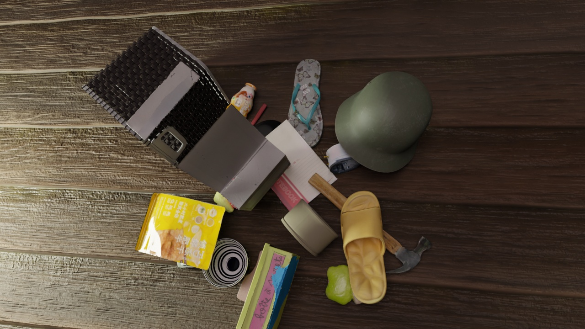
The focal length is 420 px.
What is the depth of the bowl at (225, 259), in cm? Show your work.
Opposite edges: (238, 242), (216, 286)
Actual size parallel to the image plane ≈ 12.7 cm
Size in pixels = sqrt((238 - 216)^2 + (286 - 242)^2) = 49 px
Depth = focal length * actual size / size in pixels = 420 * 12.7 / 49 = 108.9 cm
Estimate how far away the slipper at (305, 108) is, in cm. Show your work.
Opposite edges: (307, 58), (311, 147)
Actual size parallel to the image plane ≈ 24.6 cm
Size in pixels = sqrt((311 - 307)^2 + (147 - 58)^2) = 89 px
Depth = focal length * actual size / size in pixels = 420 * 24.6 / 89 = 116.1 cm
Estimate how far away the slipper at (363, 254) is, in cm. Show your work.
Opposite edges: (356, 191), (370, 304)
Actual size parallel to the image plane ≈ 26.2 cm
Size in pixels = sqrt((370 - 356)^2 + (304 - 191)^2) = 114 px
Depth = focal length * actual size / size in pixels = 420 * 26.2 / 114 = 96.5 cm
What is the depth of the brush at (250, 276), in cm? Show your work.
Opposite edges: (261, 251), (242, 301)
Actual size parallel to the image plane ≈ 13.8 cm
Size in pixels = sqrt((261 - 242)^2 + (301 - 251)^2) = 53 px
Depth = focal length * actual size / size in pixels = 420 * 13.8 / 53 = 109.4 cm
